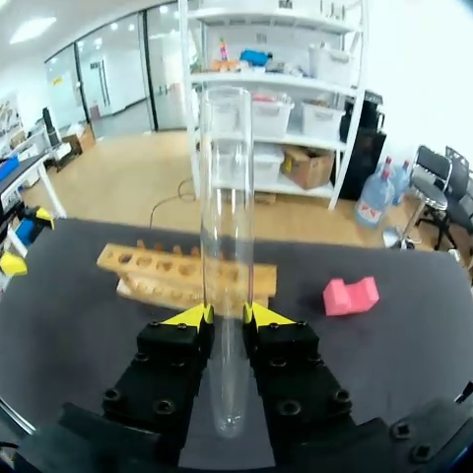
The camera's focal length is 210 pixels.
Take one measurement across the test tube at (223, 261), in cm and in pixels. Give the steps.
Real size ≈ 2.3 cm
Edges: (203, 262), (252, 261)
Size in the image = √((252 - 203)² + (262 - 261)²) = 49 px
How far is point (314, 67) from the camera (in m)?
0.97
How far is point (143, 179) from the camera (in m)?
2.04
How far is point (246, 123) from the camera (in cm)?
8.9
